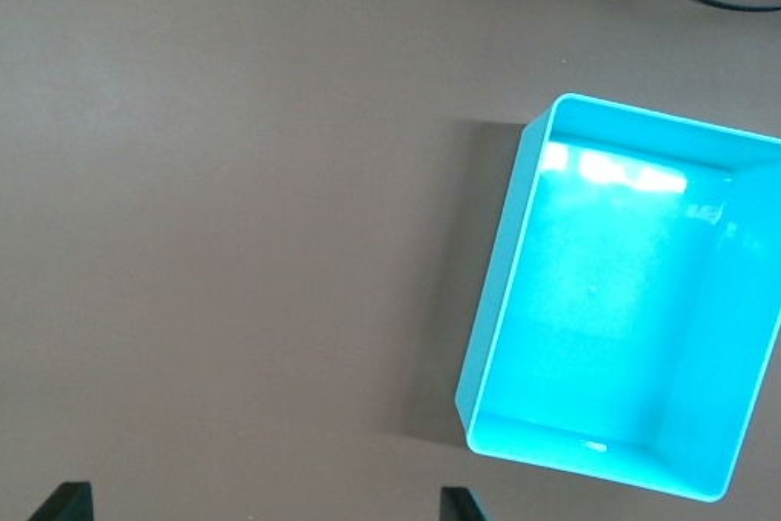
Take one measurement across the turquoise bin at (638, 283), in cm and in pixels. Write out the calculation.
Actual span ≈ 31.9 cm
Opposite edges: (594, 476), (674, 116)
Apparent span = √((674 − 594)² + (476 − 116)²) = 369 px
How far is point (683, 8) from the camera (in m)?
0.576
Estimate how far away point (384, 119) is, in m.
0.595
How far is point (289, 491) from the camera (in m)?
0.646
